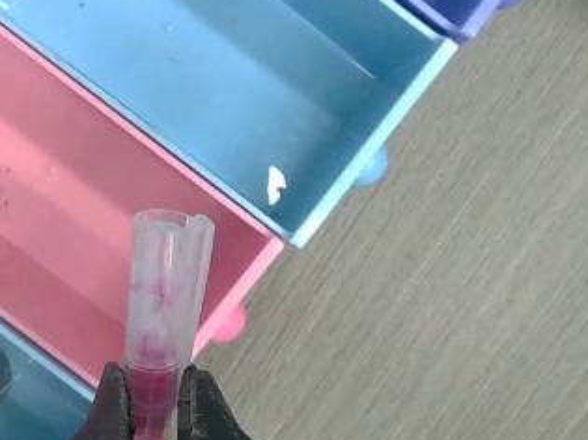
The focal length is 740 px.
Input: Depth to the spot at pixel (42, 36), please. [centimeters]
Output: It's about 28.2cm away.
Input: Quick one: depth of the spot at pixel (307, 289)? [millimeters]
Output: Close to 301mm.
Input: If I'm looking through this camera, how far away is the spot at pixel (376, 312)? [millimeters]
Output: About 304mm from the camera.
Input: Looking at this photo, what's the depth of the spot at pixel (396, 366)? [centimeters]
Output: Estimated at 30.6cm.
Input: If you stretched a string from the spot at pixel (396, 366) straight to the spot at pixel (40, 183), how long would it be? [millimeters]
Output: About 163mm apart.
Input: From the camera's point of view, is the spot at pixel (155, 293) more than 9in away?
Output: no
